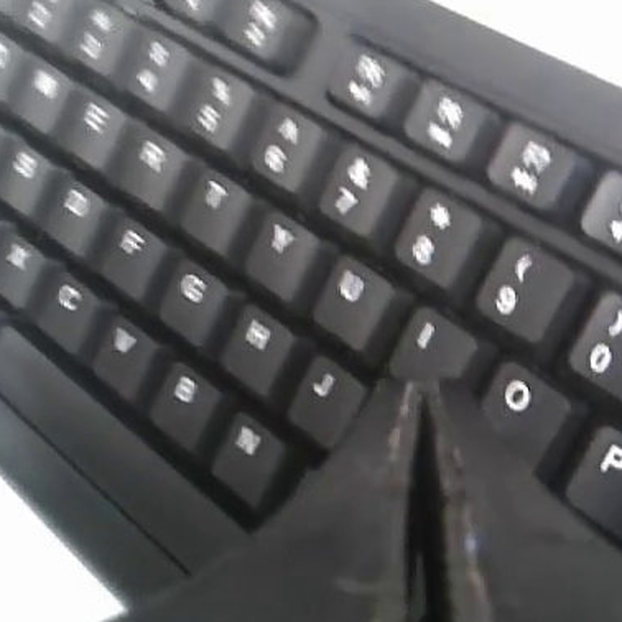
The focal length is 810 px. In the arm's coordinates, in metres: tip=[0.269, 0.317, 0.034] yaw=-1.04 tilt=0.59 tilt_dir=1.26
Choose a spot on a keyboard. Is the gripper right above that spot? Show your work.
Keyboard: pixel (218, 183)
Where the gripper would land: (477, 454)
Gap right in the image ≈ -0.058 m
Gap up in the image ≈ 0.051 m
Image right, in the arm's axes = (cos(yaw), sin(yaw)) = (cos(-1.04), sin(-1.04)) = (0.506, -0.862)
Image up, in the arm's axes = (-sin(yaw), cos(yaw)) = (0.862, 0.506)
Move = gap right × image right + gap up × image up = -0.058 × (0.506, -0.862) + 0.051 × (0.862, 0.506) = (0.015, 0.076) m
Goal = tip + move = (0.269, 0.317) + (0.015, 0.076) = (0.284, 0.393) m
Distance to move = √(0.015² + 0.076²) = 0.077 m
Lined up (within 0.02 m)? 0.077 ≥ 0.02, so no
